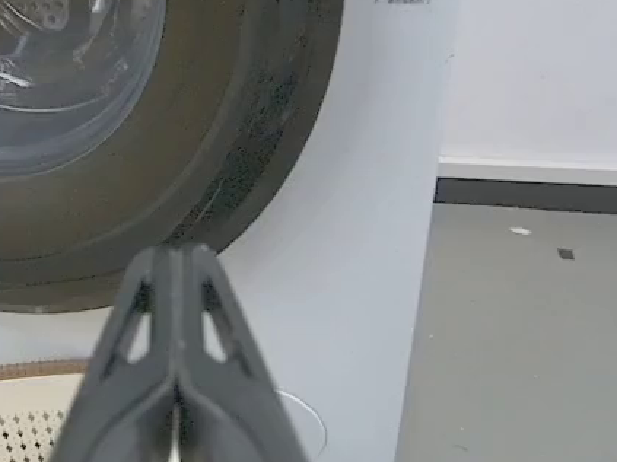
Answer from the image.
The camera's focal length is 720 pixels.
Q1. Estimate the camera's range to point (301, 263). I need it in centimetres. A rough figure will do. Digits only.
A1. 51

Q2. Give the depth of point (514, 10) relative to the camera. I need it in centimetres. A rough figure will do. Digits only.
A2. 93

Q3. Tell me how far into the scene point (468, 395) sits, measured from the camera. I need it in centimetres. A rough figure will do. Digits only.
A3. 79

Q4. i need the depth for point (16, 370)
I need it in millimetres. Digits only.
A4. 576

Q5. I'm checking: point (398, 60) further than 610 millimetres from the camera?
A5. no

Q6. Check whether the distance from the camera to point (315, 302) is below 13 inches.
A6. no

